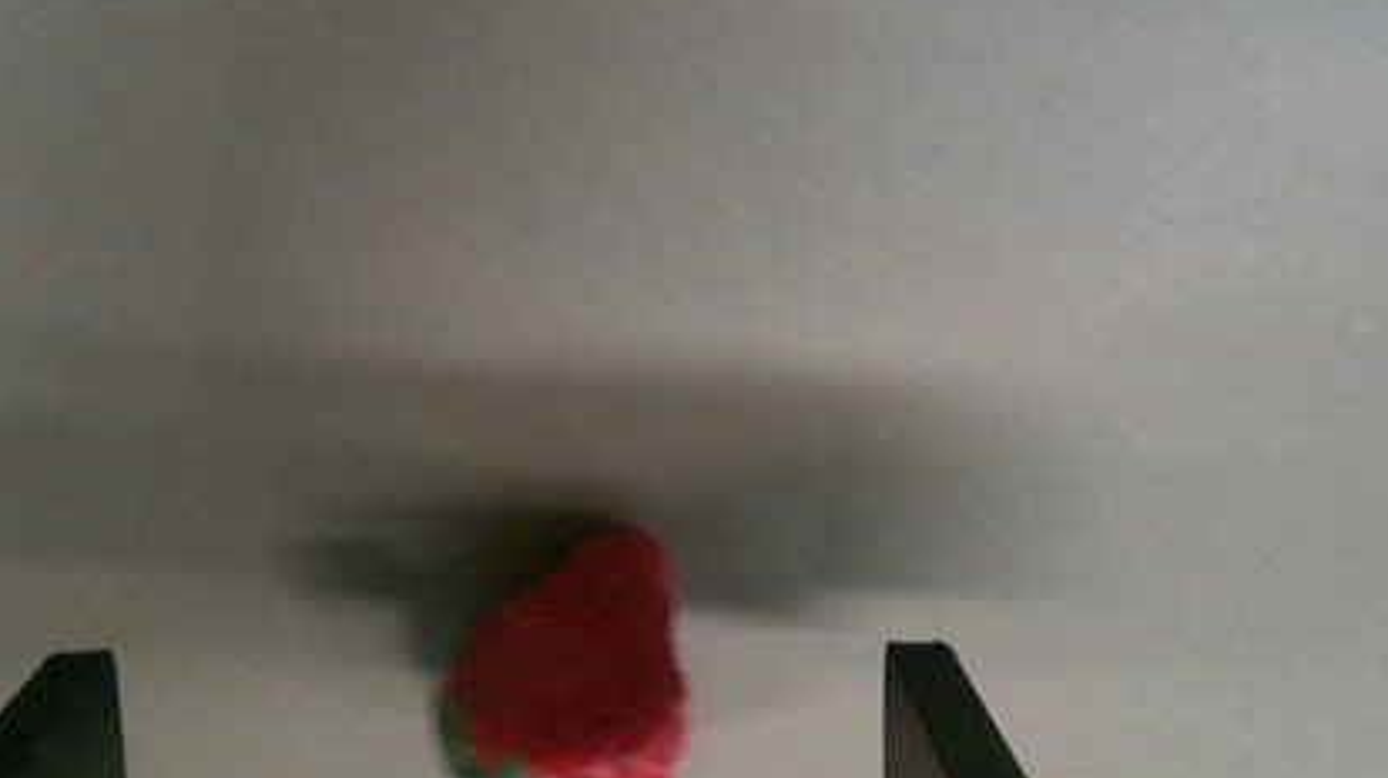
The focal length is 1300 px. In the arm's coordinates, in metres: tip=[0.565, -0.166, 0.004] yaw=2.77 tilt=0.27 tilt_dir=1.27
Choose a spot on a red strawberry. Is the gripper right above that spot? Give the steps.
Red strawberry: pixel (564, 692)
Going straight down, the gripper lands at: (506, 675)
Offset right in the image: about 0.007 m
Offset up in the image: about 0.006 m
Image right, in the arm's axes = (cos(yaw), sin(yaw)) = (cos(2.77), sin(2.77)) = (-0.932, 0.363)
Image up, in the arm's axes = (-sin(yaw), cos(yaw)) = (-0.363, -0.932)
Move = offset right * image right + offset up * image up = 0.007 * (-0.932, 0.363) + 0.006 * (-0.363, -0.932) = (-0.009, -0.003) m
New position = tip + move = (0.565, -0.166) + (-0.009, -0.003) = (0.556, -0.169) m
Length of the move = sqrt((-0.009)^2 + (-0.003)^2) = 0.009 m
Lined up (within 0.02 m)? 0.009 < 0.02, so yes
